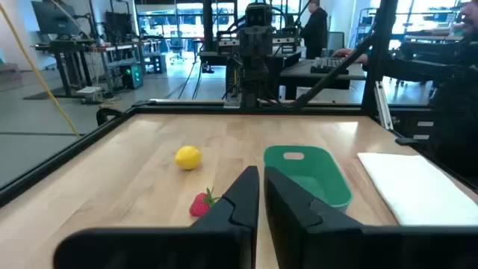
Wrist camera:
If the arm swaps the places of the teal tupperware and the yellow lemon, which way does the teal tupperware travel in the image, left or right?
Left.
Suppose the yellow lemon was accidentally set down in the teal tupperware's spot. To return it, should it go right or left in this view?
Left.
